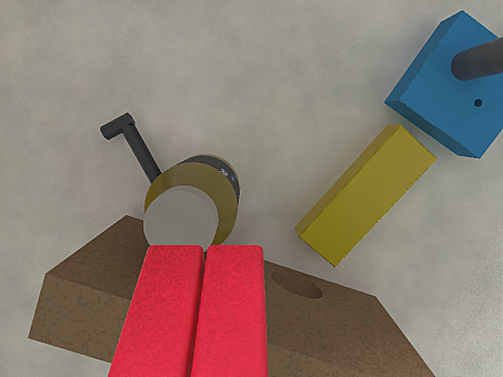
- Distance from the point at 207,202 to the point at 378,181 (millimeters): 123mm
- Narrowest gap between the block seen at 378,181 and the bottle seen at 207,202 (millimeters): 43mm
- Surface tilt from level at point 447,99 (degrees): 0°
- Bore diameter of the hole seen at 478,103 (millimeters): 5mm
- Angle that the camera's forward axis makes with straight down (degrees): 9°
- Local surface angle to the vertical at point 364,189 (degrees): 90°
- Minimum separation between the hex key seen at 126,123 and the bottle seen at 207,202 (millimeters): 5mm
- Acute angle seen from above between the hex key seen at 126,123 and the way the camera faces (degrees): 25°
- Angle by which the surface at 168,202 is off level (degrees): 0°
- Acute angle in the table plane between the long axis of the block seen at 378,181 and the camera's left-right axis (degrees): 49°
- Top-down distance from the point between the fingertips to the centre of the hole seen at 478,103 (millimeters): 151mm
